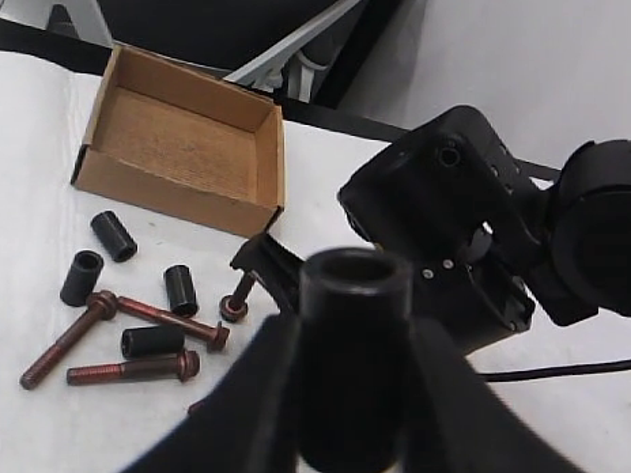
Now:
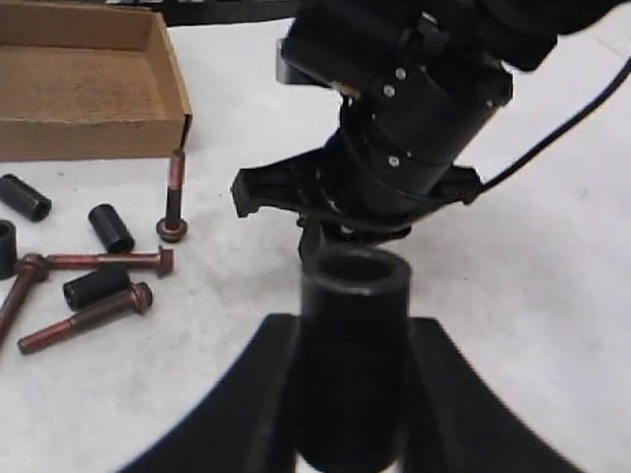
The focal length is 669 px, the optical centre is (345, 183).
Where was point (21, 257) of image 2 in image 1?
[96, 291]
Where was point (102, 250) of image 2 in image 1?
[168, 308]
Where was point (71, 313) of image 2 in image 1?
[122, 359]
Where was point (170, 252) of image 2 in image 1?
[227, 331]
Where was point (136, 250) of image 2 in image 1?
[197, 318]
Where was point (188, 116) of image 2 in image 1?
[279, 208]
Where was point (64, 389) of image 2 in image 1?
[94, 432]
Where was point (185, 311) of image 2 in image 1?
hidden
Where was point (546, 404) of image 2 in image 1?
out of view
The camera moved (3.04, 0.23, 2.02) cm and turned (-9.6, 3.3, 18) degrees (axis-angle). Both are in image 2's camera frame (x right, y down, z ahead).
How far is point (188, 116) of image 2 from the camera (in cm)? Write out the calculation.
In image 1: (279, 208)
Lens distortion: small
Corrected for the turn = (279, 208) rotated by (9.6, -3.3, -18) degrees = (233, 123)
Shift in x = 233 - 188 = 45 px
Pixels from centre = 233 - 345 = -112 px
Depth = (focal length · move right - pixels from centre · move ahead) / shift = (669 · 3.04 - (-112) · 2.02) / 45 = (2033.76 - (-226.24)) / 45 = 2260 / 45 = 50.2 cm
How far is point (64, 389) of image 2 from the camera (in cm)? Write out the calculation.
In image 1: (94, 432)
Lens distortion: small
Corrected for the turn = (94, 432) rotated by (9.6, -3.3, -18) degrees = (135, 384)
Shift in x = 135 - 64 = 71 px
Pixels from centre = 135 - 345 = -210 px
Depth = (focal length · move right - pixels from centre · move ahead) / shift = (669 · 3.04 - (-210) · 2.02) / 71 = (2033.76 - (-424.2)) / 71 = 2457.96 / 71 = 34.6 cm
